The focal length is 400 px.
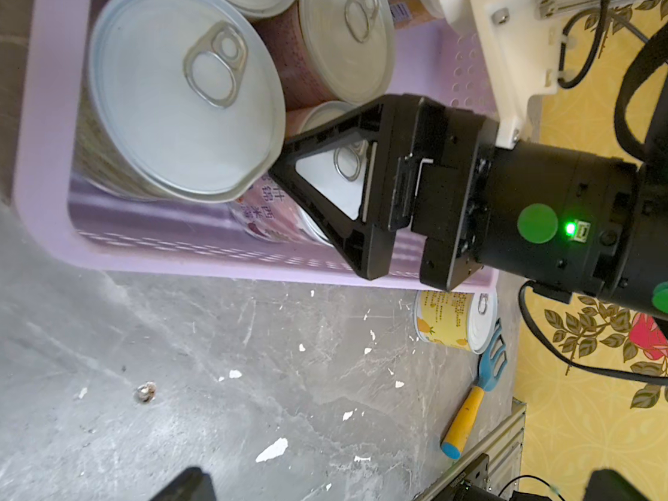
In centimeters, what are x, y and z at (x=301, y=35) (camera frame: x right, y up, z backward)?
(-1.4, 9.9, -20.6)

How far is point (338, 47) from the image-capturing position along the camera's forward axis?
0.221 meters

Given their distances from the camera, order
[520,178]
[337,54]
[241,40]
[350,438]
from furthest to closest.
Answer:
[350,438] > [337,54] > [241,40] > [520,178]

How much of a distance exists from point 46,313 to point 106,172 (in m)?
0.066

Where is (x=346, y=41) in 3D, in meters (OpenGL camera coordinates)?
(0.009, 0.107, -0.225)

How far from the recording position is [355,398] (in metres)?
0.352

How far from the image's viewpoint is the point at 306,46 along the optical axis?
0.208 m

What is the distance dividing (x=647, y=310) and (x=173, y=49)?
0.667ft

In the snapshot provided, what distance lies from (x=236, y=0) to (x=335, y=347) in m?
0.233

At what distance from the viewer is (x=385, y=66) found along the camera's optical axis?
9.83 inches

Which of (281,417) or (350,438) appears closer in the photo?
(281,417)

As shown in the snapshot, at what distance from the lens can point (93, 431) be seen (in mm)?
208

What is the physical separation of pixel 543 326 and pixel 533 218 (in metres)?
0.682

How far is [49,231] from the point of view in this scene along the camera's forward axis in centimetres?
12.0

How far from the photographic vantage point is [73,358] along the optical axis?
201 millimetres

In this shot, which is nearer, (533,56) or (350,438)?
(533,56)

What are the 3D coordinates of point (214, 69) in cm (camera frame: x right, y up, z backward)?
(-4.6, 6.7, -17.2)

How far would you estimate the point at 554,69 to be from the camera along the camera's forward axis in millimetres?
170

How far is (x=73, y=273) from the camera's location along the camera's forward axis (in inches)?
7.83

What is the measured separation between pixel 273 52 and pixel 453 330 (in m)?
0.278

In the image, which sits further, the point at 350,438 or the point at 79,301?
the point at 350,438

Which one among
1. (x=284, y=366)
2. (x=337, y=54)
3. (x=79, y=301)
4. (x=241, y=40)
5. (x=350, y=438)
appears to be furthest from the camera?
(x=350, y=438)

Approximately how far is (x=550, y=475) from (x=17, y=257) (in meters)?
0.861
